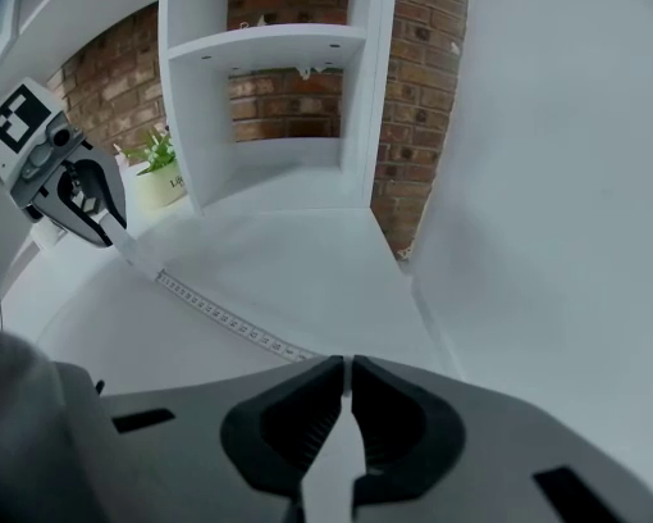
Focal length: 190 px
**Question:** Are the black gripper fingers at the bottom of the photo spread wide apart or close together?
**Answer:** The black gripper fingers are close together.

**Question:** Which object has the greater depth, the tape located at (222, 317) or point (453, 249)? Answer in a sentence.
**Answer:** Looking at the tape located at (222, 317) and point (453, 249), the one further back is point (453, 249).

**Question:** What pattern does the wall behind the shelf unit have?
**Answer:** The wall has a pattern of reddish-brown bricks with mortar lines between them.

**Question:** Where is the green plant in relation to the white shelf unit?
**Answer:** The green plant is in a pot just to the left of the shelf unit.

